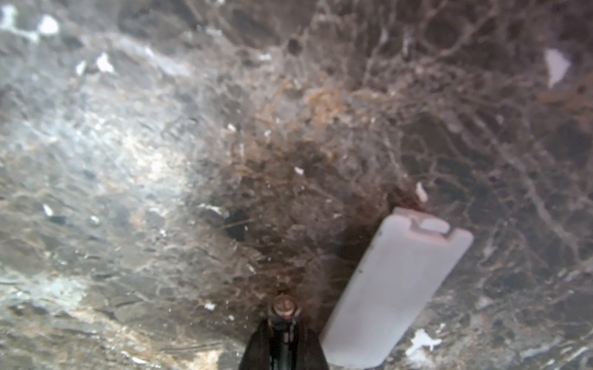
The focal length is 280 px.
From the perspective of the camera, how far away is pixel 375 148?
0.073 meters

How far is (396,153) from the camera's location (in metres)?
0.074

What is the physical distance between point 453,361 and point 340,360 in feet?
0.158

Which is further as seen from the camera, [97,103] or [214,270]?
[214,270]

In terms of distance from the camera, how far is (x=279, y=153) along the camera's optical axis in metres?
0.071

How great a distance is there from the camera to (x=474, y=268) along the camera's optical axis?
0.302 feet

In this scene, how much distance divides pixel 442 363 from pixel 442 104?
0.310 ft

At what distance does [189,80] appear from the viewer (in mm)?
62

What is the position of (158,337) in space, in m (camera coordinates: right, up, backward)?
(-0.048, -0.050, -0.092)

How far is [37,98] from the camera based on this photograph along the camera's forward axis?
60 mm

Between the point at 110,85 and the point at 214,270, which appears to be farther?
the point at 214,270

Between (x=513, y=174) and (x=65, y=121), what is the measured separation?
11.7 centimetres

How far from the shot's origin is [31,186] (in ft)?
0.222

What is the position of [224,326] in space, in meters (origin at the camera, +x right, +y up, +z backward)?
(-0.025, -0.046, -0.092)

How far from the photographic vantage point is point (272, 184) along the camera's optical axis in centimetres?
7.4

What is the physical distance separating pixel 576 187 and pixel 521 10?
51 mm

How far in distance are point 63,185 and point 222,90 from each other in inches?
1.91

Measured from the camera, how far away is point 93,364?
9.4 centimetres

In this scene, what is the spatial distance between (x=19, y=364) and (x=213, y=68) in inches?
4.73

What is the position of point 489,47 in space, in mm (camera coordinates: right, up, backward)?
(44, 30, -67)
